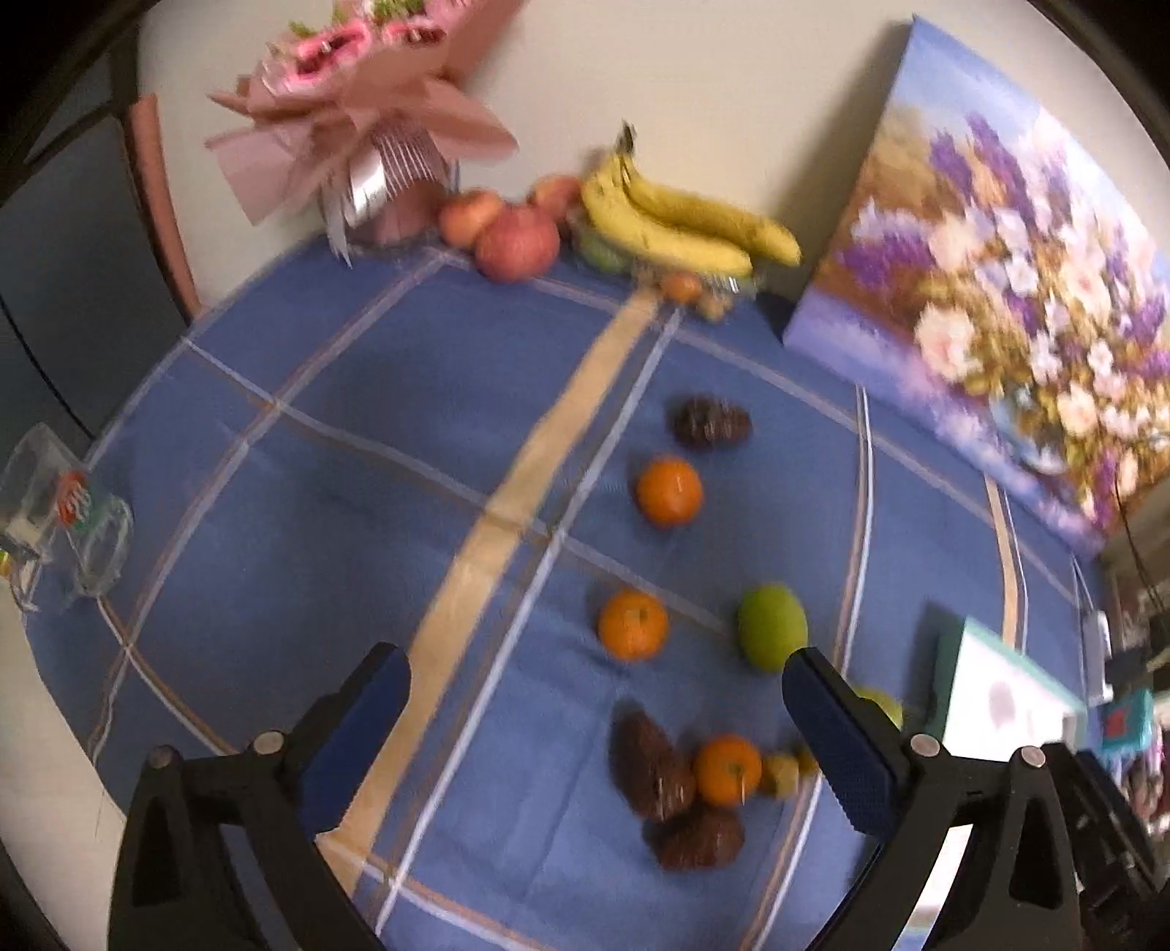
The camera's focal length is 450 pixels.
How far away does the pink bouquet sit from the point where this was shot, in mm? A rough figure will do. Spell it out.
two hundred thirty-one millimetres
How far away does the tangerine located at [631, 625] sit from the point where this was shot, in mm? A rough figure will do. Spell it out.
two hundred nine millimetres
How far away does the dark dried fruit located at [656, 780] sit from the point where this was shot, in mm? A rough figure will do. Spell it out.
one hundred seventy-four millimetres
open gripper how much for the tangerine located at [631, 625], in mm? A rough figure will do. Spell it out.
thirty-four millimetres
